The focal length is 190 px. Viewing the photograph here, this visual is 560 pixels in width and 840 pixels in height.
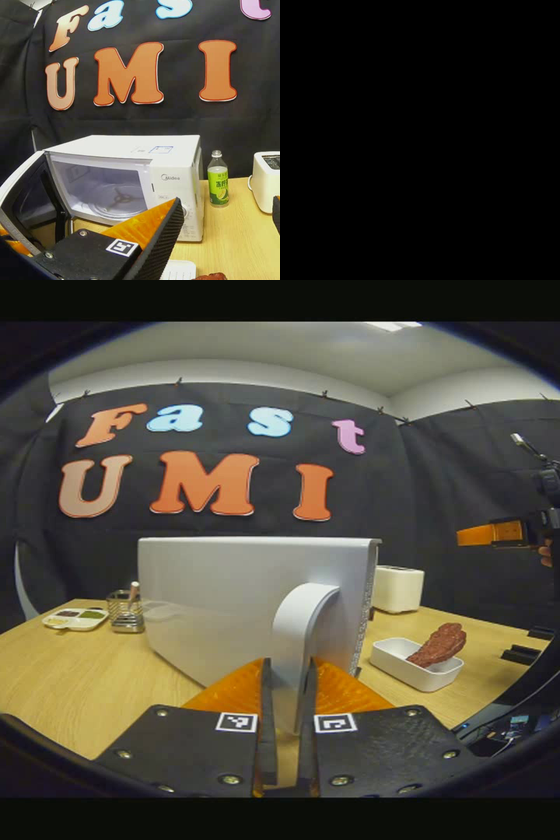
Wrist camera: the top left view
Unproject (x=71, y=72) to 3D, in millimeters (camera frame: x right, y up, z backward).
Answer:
(-430, 391, -961)

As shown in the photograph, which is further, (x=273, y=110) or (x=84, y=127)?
(x=84, y=127)

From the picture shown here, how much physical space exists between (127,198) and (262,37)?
0.946 m

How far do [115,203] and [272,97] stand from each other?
0.792m

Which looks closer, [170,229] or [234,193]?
[170,229]

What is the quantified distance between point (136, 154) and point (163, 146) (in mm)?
86

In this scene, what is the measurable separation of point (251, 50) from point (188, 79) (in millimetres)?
331

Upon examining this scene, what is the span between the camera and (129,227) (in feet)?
0.380

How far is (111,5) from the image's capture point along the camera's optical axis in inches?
31.97

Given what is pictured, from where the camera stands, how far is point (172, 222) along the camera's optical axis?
0.129 m

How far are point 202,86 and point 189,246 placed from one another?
2.237ft

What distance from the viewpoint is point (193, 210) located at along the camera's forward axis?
1.140 ft

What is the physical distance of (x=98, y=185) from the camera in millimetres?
707

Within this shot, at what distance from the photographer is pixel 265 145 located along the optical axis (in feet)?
2.271

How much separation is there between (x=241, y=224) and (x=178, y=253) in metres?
0.194

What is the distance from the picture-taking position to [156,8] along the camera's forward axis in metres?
0.728

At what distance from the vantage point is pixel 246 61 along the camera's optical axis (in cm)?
64.5

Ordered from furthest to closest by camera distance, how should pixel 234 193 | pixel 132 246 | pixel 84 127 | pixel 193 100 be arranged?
pixel 84 127
pixel 193 100
pixel 234 193
pixel 132 246

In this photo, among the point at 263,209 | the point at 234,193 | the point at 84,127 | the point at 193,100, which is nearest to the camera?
the point at 263,209

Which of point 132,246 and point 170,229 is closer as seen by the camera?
point 132,246

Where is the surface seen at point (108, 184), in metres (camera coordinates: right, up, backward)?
(-0.135, -0.193, -0.718)

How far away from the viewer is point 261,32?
0.585 m

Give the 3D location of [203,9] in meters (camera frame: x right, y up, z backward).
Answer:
(0.223, 0.703, -0.653)
